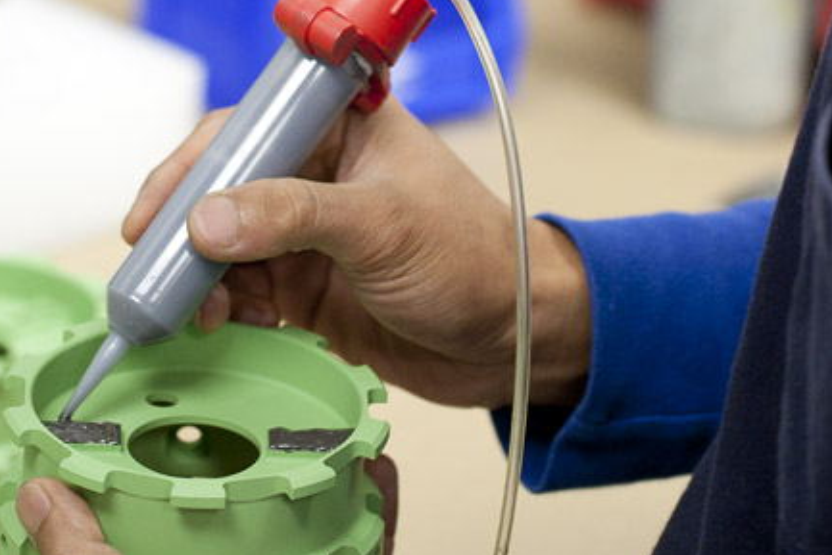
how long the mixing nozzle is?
34 millimetres
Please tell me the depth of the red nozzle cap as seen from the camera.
792 millimetres
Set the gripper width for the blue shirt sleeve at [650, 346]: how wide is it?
111 millimetres
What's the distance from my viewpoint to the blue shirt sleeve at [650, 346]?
893 millimetres
